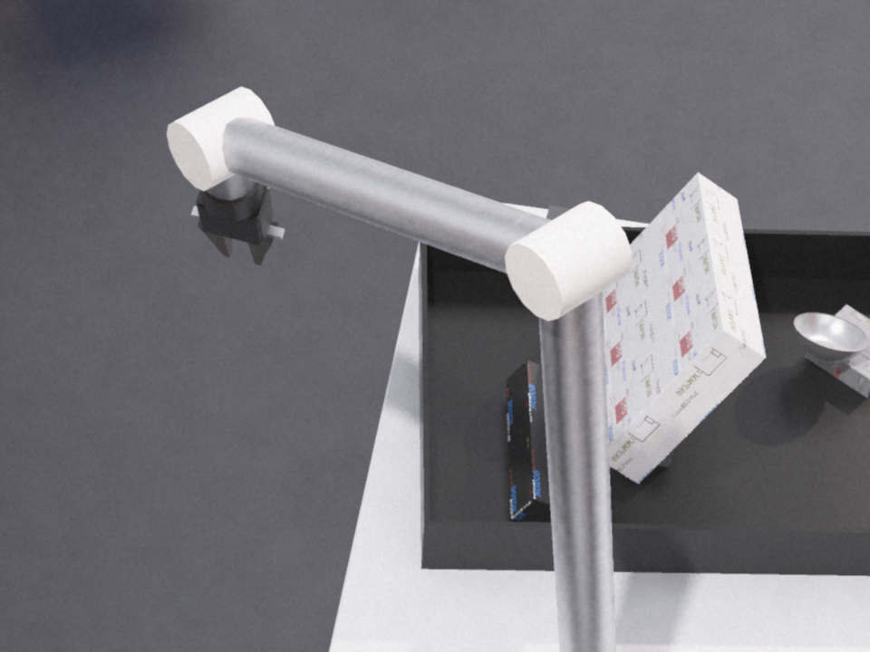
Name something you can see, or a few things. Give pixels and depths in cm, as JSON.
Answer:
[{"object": "box", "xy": [678, 327], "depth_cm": 231.4}]

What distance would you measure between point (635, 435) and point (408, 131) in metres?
1.62

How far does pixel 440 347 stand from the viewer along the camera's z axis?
2.54 meters

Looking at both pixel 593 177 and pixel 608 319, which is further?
pixel 593 177

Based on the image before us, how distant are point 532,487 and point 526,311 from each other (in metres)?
0.28

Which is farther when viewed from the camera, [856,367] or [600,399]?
[856,367]

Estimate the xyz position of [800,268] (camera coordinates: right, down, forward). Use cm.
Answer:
(40.2, -6.3, 261.4)

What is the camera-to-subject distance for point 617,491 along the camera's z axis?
7.960ft

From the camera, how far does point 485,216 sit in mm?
1800

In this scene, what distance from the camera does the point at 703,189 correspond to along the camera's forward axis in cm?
245.1

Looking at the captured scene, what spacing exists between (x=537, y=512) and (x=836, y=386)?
1.255 feet

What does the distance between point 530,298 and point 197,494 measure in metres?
1.66

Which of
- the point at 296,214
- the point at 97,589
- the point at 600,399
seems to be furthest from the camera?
the point at 296,214

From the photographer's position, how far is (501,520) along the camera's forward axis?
7.862 ft

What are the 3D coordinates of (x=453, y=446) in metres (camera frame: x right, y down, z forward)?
(0.019, 0.125, 2.454)

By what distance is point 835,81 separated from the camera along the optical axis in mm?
3962

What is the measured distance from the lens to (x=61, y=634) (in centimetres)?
319.6

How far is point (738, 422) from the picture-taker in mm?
2491
